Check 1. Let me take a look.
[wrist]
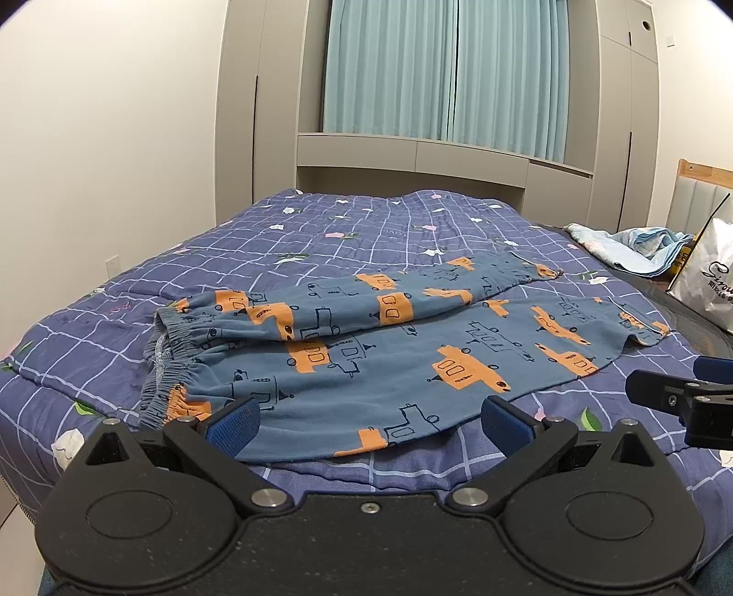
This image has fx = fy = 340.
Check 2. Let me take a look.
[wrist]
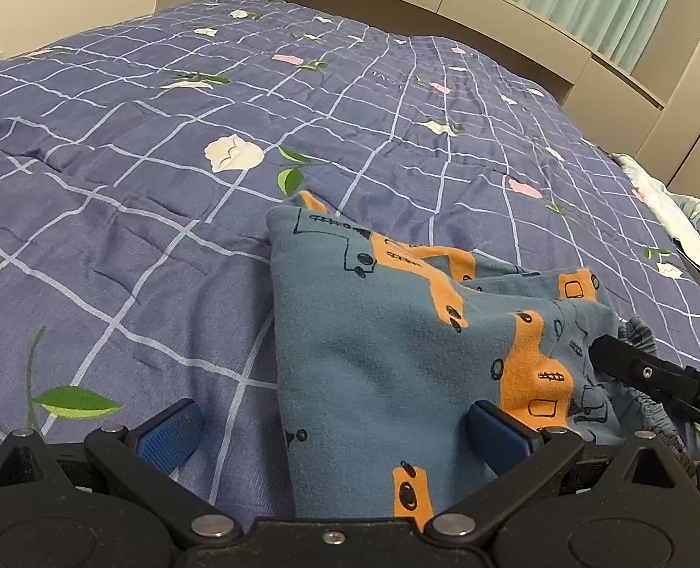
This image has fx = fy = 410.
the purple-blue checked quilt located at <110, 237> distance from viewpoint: 7.4 inches.
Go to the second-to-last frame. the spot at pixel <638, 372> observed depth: 5.7 inches.
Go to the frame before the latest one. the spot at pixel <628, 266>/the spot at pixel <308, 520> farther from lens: The spot at pixel <628, 266>.
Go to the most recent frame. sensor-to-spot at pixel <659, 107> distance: 55.6 inches.
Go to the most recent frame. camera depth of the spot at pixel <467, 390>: 5.4 inches.
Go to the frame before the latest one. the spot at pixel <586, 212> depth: 70.7 inches.
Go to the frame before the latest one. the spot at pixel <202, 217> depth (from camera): 72.2 inches.
